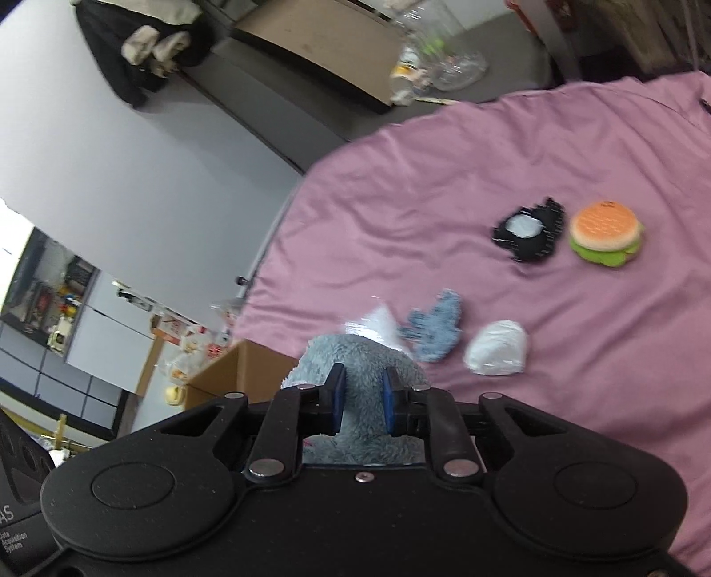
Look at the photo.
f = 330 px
Relative to the camera, point (367, 107) sits at a depth of sixty-five centimetres.
The actual distance between point (209, 60) and point (175, 129) is close to thirty-five centimetres.
Looking through the camera, point (463, 340) is about twenty-six centimetres away.
Of point (175, 129) and point (209, 60), the one farther from the camera is point (175, 129).
Of point (313, 267) and point (314, 334), the camera is closer to point (314, 334).
Along the camera's viewing axis, point (441, 504) is five centimetres out.
As the crow flies, point (463, 340) to point (441, 504) is twenty-three centimetres.
